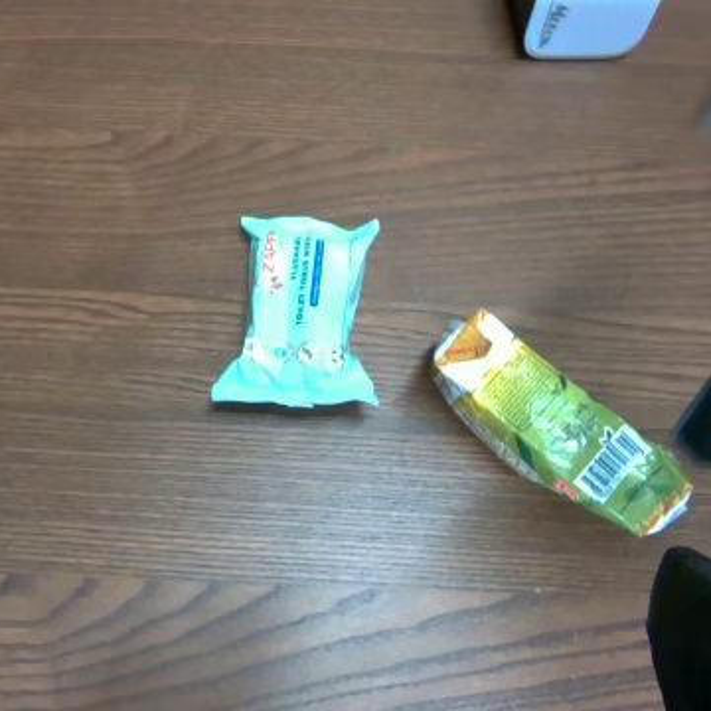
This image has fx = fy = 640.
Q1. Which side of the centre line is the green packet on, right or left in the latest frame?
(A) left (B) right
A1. B

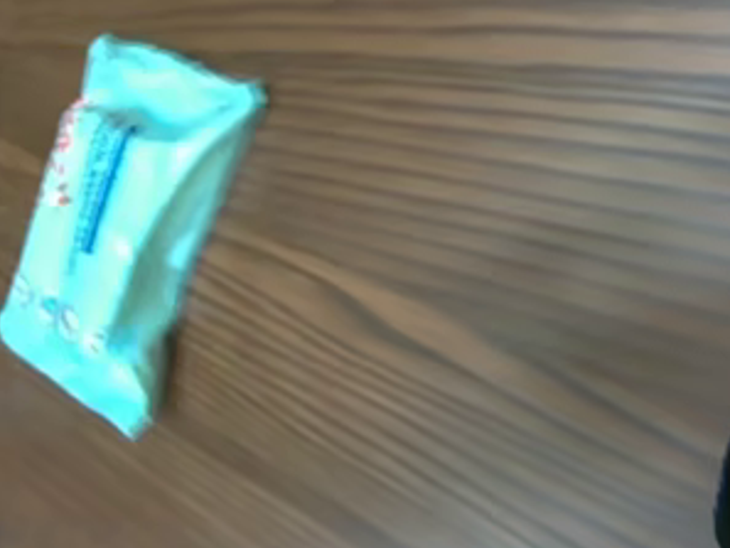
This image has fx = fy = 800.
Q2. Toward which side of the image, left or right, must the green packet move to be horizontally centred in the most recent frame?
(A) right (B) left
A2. A

